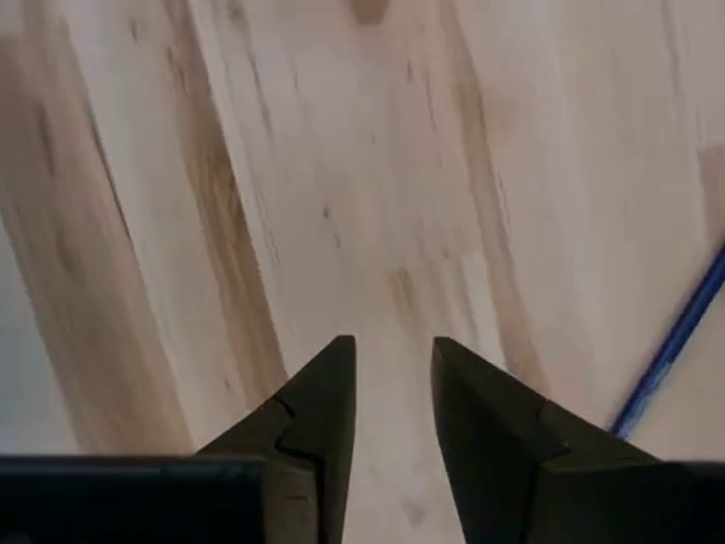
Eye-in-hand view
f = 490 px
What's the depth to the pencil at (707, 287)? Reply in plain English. The depth of the pencil at (707, 287) is 203 mm.
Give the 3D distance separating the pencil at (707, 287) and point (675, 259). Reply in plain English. The pencil at (707, 287) and point (675, 259) sit about 19 mm from each other.
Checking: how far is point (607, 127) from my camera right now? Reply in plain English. From where the picture was taken, point (607, 127) is about 194 mm away.
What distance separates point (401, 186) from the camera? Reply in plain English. Point (401, 186) has a depth from the camera of 190 mm.
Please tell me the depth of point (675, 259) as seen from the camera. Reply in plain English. In camera coordinates, point (675, 259) has a depth of 202 mm.
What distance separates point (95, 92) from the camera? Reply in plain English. Seen from the camera, point (95, 92) lies at a depth of 177 mm.
